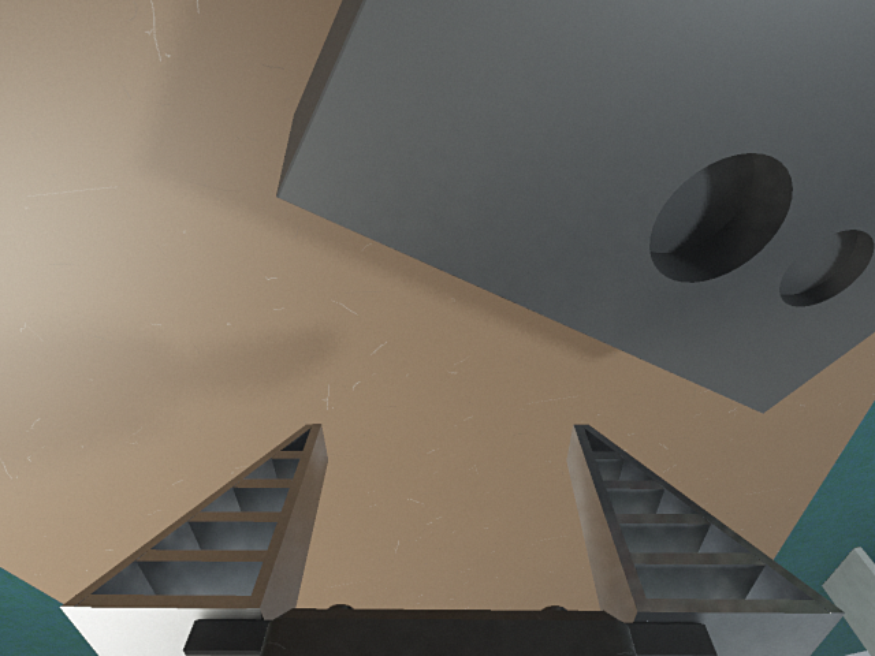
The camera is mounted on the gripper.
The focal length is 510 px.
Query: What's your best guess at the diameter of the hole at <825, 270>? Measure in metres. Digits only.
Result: 0.03
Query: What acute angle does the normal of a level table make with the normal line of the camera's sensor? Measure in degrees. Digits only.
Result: 41
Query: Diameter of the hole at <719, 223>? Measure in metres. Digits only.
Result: 0.04
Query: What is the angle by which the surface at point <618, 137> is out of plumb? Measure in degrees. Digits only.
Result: 90
